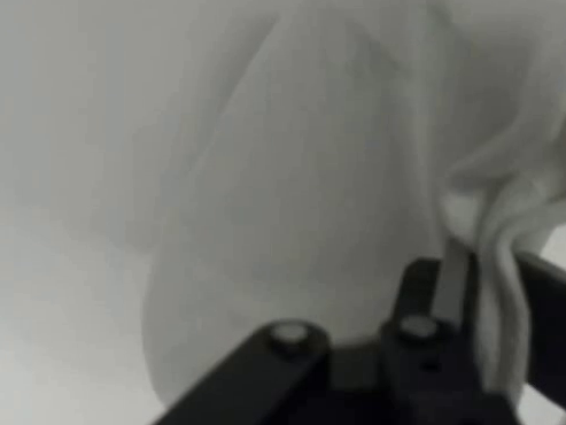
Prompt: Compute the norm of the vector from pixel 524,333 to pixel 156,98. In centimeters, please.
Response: Just about 24.9cm.

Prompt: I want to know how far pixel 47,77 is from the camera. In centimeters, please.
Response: The camera is 34.5cm from pixel 47,77.

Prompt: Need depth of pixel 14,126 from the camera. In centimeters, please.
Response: The depth is 35.0cm.

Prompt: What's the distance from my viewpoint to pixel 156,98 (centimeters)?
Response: Looks like 36.1cm.

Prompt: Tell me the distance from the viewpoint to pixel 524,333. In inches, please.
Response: Around 5.5in.

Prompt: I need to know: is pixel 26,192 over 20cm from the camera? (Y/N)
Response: Y

